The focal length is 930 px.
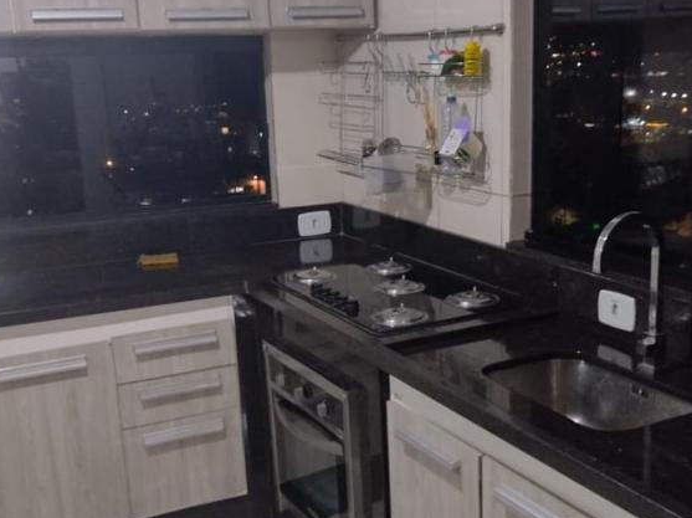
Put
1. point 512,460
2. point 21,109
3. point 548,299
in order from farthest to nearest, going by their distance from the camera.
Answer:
point 21,109 > point 548,299 > point 512,460

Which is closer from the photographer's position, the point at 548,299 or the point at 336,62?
the point at 548,299

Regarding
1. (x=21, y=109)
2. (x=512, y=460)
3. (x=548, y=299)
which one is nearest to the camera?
(x=512, y=460)

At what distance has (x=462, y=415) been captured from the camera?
1836mm

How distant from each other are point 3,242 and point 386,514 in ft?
5.31

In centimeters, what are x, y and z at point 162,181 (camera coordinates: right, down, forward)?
(-65, -27, 337)

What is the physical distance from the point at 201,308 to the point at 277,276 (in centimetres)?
25

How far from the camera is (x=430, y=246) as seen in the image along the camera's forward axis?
2.94m

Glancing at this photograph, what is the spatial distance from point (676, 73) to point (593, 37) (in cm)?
31

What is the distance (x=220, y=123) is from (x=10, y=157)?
0.72 m

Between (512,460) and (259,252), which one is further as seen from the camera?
(259,252)

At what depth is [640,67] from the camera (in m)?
2.24

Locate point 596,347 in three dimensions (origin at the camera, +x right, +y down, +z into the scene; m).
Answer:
(0.58, 0.20, 2.09)

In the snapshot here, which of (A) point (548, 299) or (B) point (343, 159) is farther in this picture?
(B) point (343, 159)

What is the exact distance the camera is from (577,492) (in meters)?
1.55

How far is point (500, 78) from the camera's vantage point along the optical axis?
252 centimetres

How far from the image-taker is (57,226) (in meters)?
3.17

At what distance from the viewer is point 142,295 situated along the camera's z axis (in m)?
2.74

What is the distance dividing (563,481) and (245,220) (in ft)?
6.64

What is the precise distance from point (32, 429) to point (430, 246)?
51.1 inches

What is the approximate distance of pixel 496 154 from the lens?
2.57m

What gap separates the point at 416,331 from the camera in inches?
87.9

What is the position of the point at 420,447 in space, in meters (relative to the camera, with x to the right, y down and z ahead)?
(0.16, 0.41, 2.01)
